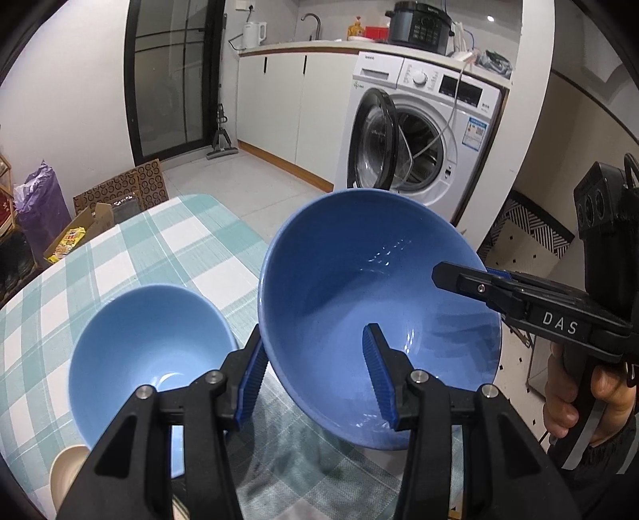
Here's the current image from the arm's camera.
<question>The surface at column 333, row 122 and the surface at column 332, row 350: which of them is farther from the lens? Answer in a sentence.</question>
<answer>Between the surface at column 332, row 350 and the surface at column 333, row 122, the one that lies farther from the camera is the surface at column 333, row 122.</answer>
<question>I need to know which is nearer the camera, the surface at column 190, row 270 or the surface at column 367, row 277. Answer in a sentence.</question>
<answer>Of the surface at column 190, row 270 and the surface at column 367, row 277, the lower depth value goes to the surface at column 367, row 277.</answer>
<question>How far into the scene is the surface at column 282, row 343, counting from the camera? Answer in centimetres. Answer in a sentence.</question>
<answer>The distance from the camera to the surface at column 282, row 343 is 12.4 cm.</answer>
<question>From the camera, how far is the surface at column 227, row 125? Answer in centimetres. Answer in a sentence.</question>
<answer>The z-distance from the camera to the surface at column 227, row 125 is 167.9 cm.</answer>
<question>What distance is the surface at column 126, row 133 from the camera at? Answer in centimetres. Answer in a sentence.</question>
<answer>The scene depth at the surface at column 126, row 133 is 74.2 cm.</answer>
